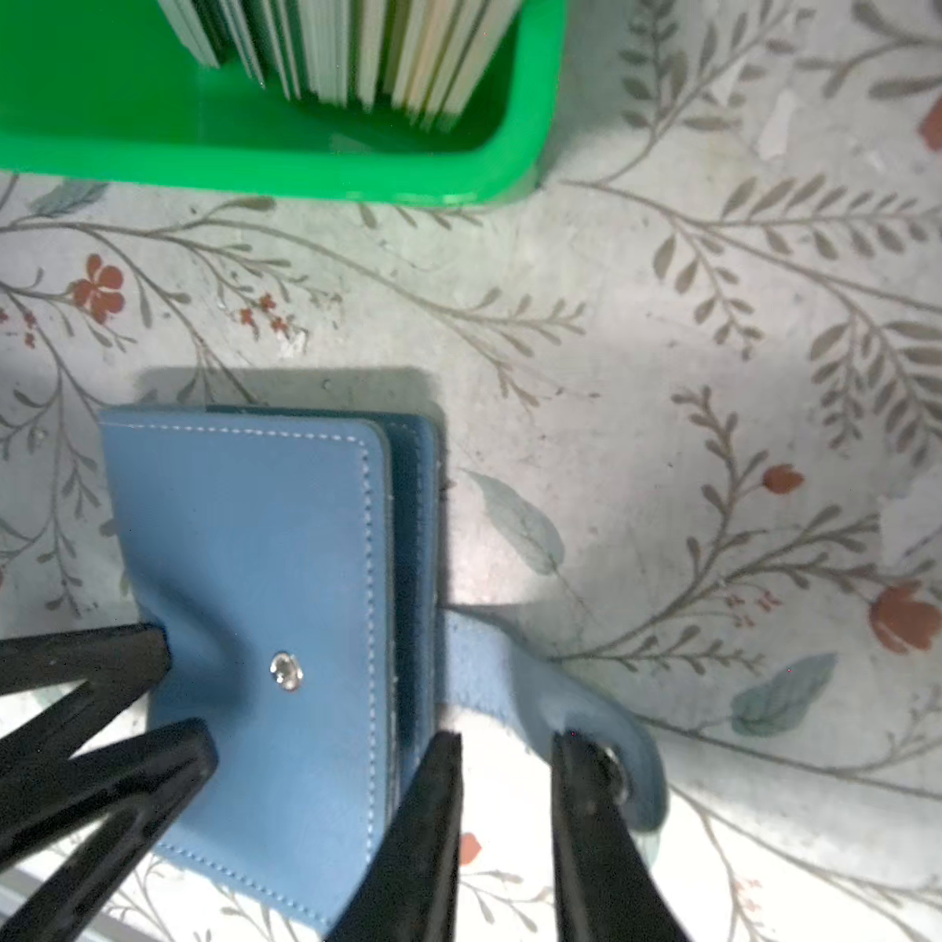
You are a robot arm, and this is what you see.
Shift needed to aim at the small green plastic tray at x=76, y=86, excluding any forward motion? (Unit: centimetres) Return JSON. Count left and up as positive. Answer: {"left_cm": 7.4, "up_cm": 10.1}
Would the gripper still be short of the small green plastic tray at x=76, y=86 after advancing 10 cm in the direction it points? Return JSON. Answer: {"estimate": false}
